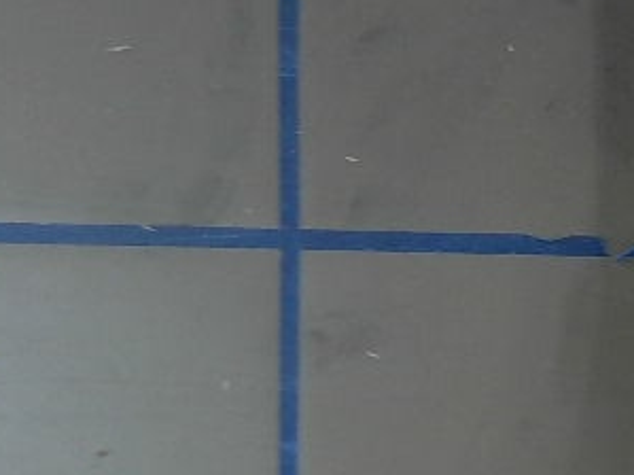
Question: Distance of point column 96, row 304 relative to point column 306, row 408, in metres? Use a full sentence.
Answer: The distance of point column 306, row 408 from point column 96, row 304 is about 0.114 m.

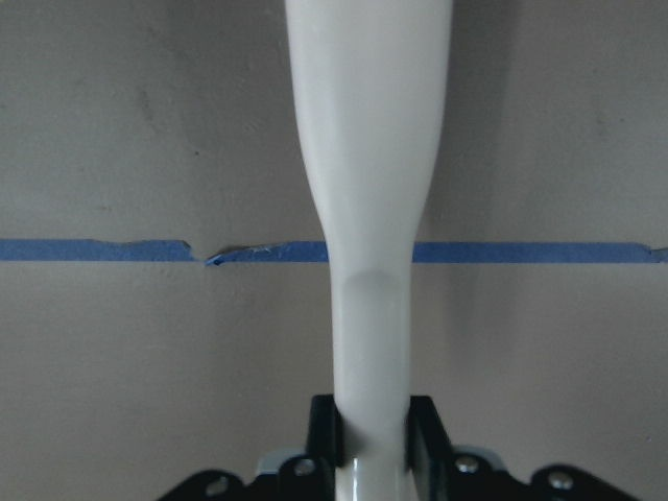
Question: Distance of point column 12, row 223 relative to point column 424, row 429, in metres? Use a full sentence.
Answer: The distance of point column 424, row 429 from point column 12, row 223 is about 0.172 m.

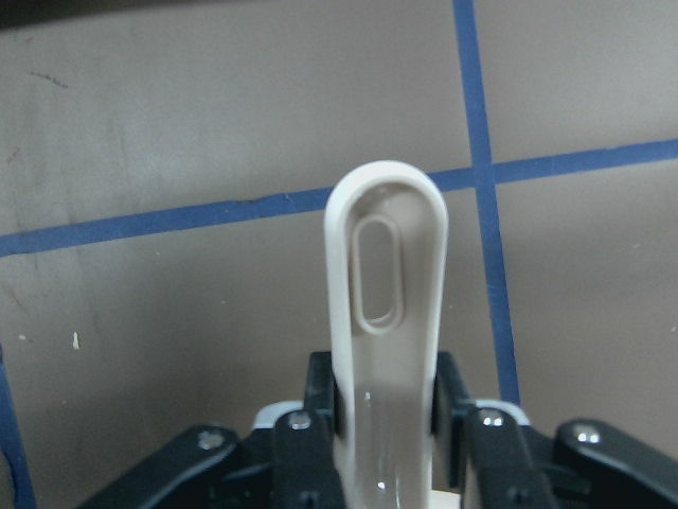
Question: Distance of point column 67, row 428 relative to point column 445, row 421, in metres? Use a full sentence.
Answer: The distance of point column 445, row 421 from point column 67, row 428 is about 0.189 m.

